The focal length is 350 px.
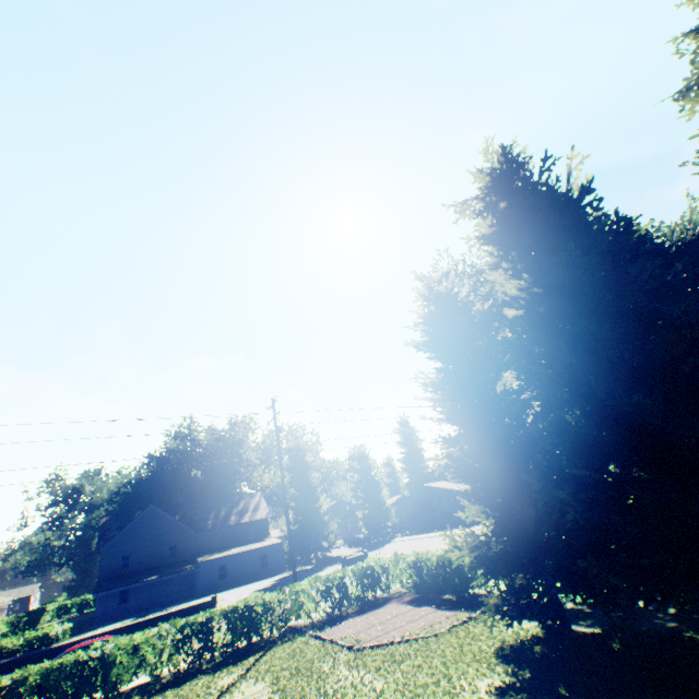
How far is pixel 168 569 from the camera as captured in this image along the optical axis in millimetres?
40781

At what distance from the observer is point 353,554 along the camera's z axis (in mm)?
37062

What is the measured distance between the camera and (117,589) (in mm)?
36625

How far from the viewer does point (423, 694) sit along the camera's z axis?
8.13 m

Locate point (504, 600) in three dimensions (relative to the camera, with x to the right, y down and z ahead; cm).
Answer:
(429, 696, 970)

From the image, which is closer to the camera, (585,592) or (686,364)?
(686,364)

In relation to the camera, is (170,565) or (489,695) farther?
(170,565)

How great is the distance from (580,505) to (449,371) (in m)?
4.88

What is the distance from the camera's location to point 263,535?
49.9 m

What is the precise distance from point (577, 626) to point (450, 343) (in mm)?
8948

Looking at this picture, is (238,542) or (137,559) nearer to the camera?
(137,559)

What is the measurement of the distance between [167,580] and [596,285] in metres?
53.5

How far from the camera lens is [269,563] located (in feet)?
145

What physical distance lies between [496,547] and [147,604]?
4748cm

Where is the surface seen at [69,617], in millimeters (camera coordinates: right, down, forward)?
(-41982, 40181, 52375)

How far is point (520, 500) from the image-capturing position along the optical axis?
10805 millimetres

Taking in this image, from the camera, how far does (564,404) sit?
29.4ft

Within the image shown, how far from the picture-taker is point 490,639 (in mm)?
10219

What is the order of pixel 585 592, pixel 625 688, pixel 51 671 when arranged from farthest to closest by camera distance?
1. pixel 51 671
2. pixel 585 592
3. pixel 625 688

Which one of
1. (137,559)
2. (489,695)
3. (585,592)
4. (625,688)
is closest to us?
(625,688)

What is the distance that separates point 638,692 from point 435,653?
5263 millimetres

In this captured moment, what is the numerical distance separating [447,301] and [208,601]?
3016cm

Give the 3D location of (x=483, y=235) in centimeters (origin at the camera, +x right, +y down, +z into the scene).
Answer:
(414, -353, 1080)
